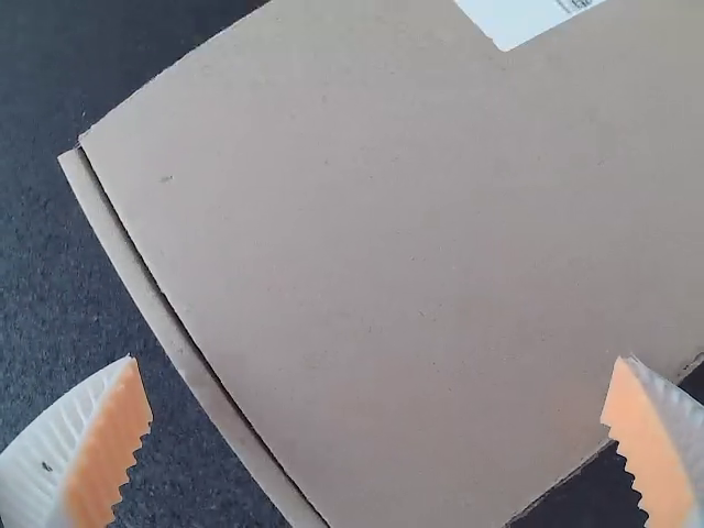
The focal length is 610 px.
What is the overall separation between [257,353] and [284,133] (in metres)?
0.04

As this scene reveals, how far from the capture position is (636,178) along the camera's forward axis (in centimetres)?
12.0

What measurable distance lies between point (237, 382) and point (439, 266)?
0.05 metres

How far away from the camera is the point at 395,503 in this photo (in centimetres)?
11.2

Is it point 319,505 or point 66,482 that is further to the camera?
point 319,505

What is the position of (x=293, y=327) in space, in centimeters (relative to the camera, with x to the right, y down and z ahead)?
(-1.7, 1.0, 11.6)

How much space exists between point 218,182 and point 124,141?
1.06 inches

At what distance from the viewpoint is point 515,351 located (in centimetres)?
11.6

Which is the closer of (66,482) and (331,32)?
(66,482)

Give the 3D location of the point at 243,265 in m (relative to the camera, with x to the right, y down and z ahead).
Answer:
(-0.027, -0.002, 0.118)

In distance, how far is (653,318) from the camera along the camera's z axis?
0.12 metres

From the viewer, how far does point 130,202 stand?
0.397ft

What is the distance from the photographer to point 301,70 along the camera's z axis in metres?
0.12

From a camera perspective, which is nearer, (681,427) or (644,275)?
(681,427)

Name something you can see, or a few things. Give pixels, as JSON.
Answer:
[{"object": "white label", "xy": [527, 17]}]

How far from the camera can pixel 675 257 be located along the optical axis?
0.12m

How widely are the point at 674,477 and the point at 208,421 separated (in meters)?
0.16

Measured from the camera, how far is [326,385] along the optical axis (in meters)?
0.12
